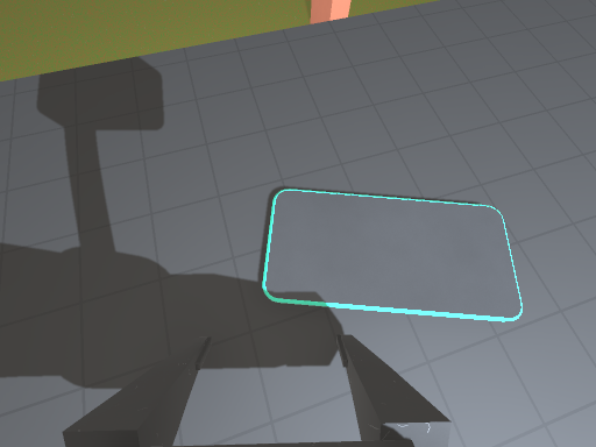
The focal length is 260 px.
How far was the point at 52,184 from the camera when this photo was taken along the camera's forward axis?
0.191 meters

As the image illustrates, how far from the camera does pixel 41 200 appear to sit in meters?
0.186

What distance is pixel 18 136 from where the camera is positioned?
205 millimetres

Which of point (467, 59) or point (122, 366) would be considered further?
point (467, 59)

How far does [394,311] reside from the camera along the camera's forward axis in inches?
6.26

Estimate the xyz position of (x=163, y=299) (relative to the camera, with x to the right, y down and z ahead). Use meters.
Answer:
(-0.084, 0.048, 0.165)

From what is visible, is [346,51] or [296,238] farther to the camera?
[346,51]

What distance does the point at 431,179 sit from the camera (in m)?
0.200

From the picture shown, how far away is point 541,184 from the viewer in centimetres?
20.1

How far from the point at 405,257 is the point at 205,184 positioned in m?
0.149

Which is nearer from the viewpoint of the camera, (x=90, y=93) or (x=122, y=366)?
(x=122, y=366)

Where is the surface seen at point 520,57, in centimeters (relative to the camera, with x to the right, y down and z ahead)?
(21.3, -15.8, 25.1)

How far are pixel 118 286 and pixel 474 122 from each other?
29.5 cm

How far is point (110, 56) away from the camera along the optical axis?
130.1 cm

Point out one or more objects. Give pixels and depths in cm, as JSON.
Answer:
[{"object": "phone", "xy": [390, 255], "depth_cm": 17.0}]

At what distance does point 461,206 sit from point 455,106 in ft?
0.334

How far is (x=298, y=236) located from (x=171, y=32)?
5.584 feet

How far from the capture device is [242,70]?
23.6cm
